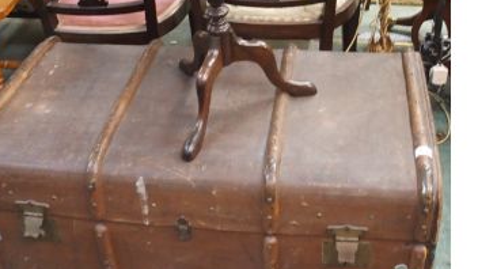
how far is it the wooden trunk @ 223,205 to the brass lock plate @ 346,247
Around 24 centimetres, point to point.
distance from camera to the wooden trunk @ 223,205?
It's 170 centimetres away.
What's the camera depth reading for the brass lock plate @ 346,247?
About 169 centimetres.
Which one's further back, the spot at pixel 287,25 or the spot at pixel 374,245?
The spot at pixel 287,25 is the farther one.
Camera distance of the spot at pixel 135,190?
173 centimetres, roughly.
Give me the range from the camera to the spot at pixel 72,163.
Around 176 centimetres.
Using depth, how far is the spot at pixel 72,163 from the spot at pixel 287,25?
Best guess: 71 centimetres.
